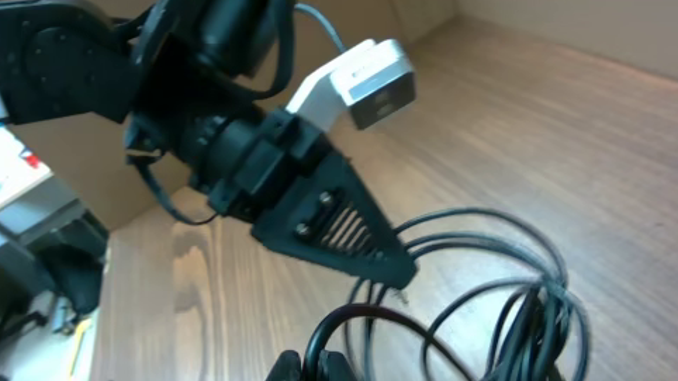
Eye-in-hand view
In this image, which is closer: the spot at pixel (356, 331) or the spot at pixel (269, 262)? the spot at pixel (356, 331)
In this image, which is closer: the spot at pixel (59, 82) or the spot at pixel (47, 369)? the spot at pixel (59, 82)
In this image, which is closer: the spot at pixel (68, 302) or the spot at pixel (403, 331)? the spot at pixel (403, 331)
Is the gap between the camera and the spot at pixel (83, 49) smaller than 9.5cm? no
